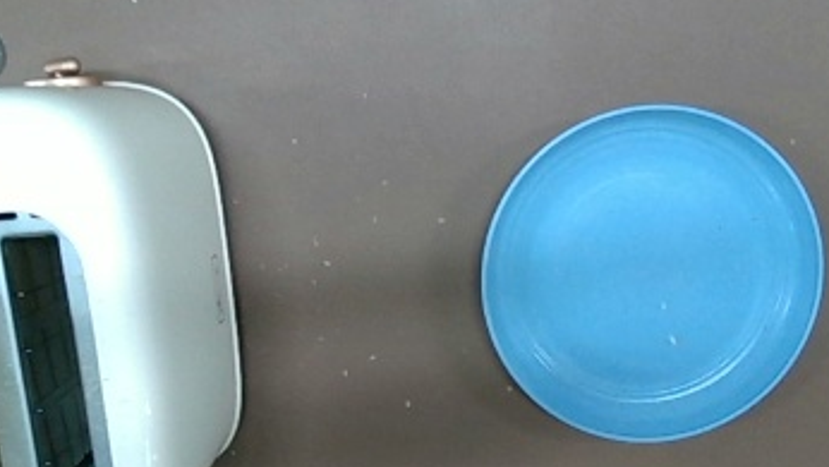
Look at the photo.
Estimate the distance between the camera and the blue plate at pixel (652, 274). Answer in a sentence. From where the picture was taken, the blue plate at pixel (652, 274) is about 0.553 metres away.
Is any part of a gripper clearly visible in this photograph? No, none is clearly visible.
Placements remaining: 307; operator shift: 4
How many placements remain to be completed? There are 307 placements remaining.
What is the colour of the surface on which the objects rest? Brownish grey
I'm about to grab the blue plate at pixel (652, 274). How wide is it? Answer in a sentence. The real width of the blue plate at pixel (652, 274) is roughly 0.201 metres.
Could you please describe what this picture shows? The picture shows part of a white toaster on the left and a round blue plate on the right, resting on a brownish-grey surface scattered with small crumbs.
